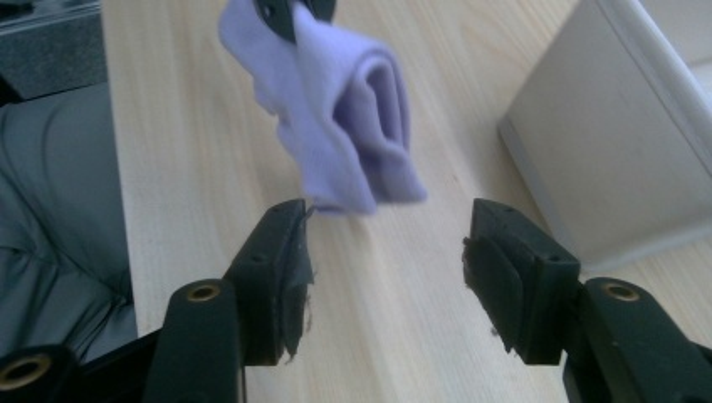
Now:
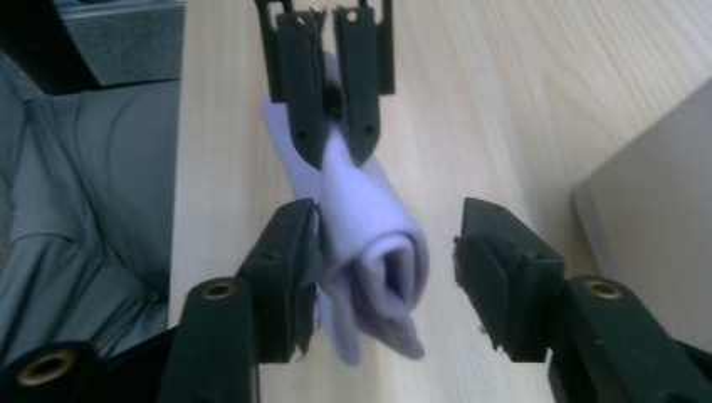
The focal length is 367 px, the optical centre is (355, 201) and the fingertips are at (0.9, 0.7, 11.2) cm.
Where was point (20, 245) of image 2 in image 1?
out of view
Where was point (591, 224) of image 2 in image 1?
[520, 156]
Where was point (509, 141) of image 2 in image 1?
[436, 88]
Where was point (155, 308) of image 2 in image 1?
[123, 310]
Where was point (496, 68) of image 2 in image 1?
[415, 23]
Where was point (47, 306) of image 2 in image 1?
[7, 319]
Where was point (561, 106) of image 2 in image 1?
[479, 51]
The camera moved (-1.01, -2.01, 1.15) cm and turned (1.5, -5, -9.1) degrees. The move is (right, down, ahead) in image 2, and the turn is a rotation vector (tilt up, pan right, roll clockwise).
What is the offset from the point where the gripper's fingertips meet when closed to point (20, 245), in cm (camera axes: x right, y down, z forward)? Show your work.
Same point in image 1: out of view, so can't triangulate
Depth by eye: about 22.4 cm
Right of the camera: about -20.7 cm
Down from the camera: about 2.8 cm
From the fingertips = (right, down, depth) - fingertips = (-20.7, 2.8, 22.4) - (0.9, 0.7, 11.2) = (-21.6, 2.1, 11.2) cm
Between the fingers? no
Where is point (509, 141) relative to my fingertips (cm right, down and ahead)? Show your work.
Same point in image 1: (436, 88)
Lens distortion: small
With the camera's turn undone = (436, 88) rotated by (-1.5, 5, 9.1) degrees = (486, 113)
Shift in y = 113 - 141 = -28 px
Pixels from centre = 113 - 201 = -88 px
Depth = (focal length * move down - pixels from centre * move ahead) / shift = (367 * (-2.01) - (-88) * 1.15) / (-28) = (-737.67 - (-101.2)) / (-28) = -636.47 / (-28) = 22.7 cm
Right of the camera = (x - centre x) * depth / focal length = (509 - 355) * 22.7 / 367 = 9.5 cm
Down from the camera = (y - centre y) * depth / focal length = (141 - 201) * 22.7 / 367 = -3.7 cm
From the fingertips = (right, down, depth) - fingertips = (9.5, -3.7, 22.7) - (0.9, 0.7, 11.2) = (8.6, -4.4, 11.5) cm
Between the fingers? no
